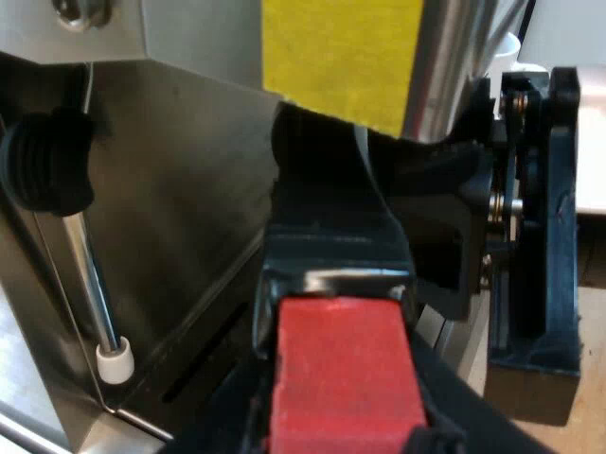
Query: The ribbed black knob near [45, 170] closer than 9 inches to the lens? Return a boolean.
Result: true
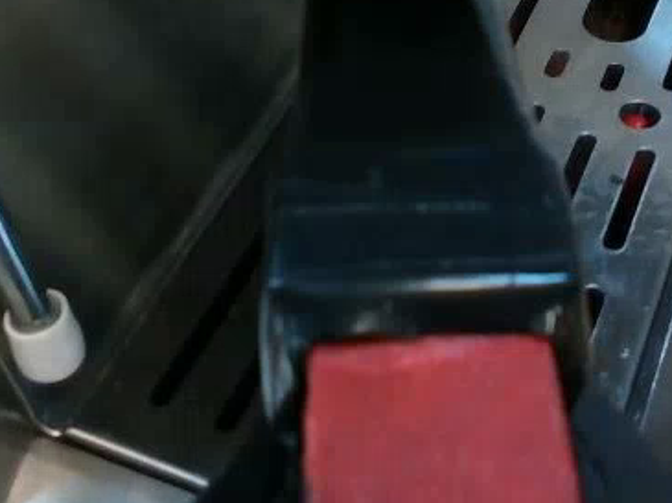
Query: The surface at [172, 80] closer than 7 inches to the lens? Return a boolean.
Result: false
